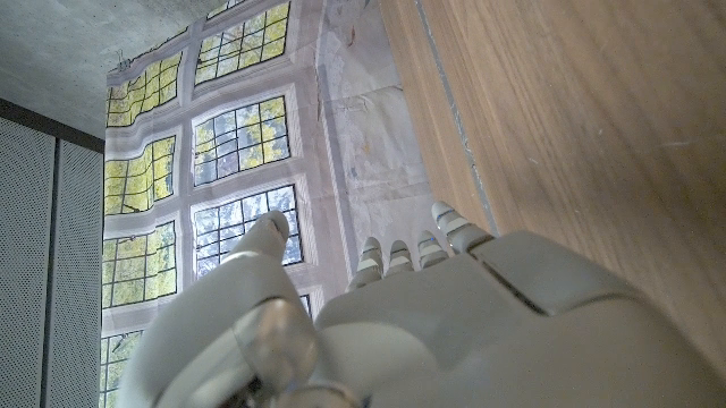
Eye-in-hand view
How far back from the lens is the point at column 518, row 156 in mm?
191 millimeters

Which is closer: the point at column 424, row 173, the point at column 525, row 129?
the point at column 525, row 129

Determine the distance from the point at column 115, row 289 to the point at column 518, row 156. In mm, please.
900 millimeters

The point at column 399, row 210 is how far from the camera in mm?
545 millimeters

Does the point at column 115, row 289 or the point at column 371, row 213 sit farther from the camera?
the point at column 115, row 289

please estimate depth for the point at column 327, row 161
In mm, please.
587 millimeters

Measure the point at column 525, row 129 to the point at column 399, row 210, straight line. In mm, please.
374 millimeters

